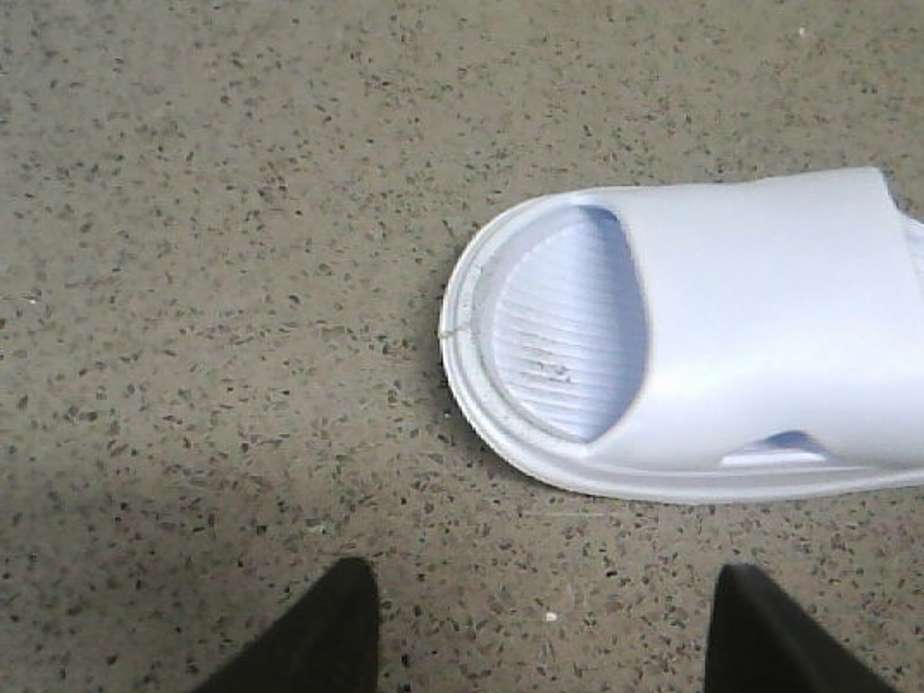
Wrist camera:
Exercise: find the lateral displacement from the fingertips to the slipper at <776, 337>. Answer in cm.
6.0 to the right
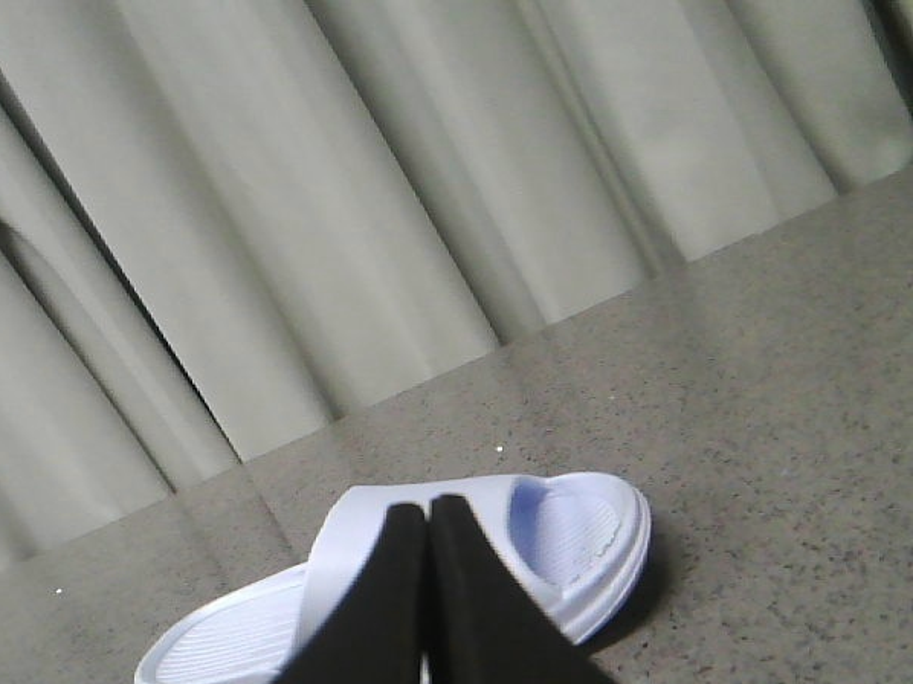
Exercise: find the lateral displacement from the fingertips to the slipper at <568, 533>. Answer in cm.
5.7 to the right
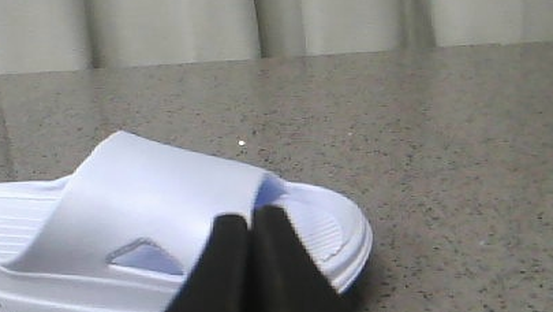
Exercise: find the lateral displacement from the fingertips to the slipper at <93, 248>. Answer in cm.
6.2 to the left
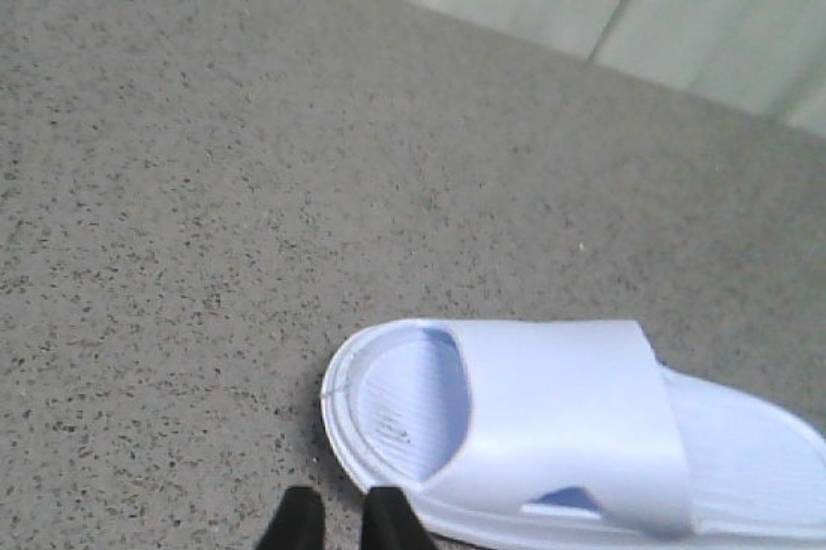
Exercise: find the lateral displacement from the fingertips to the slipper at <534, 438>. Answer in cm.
6.8 to the right
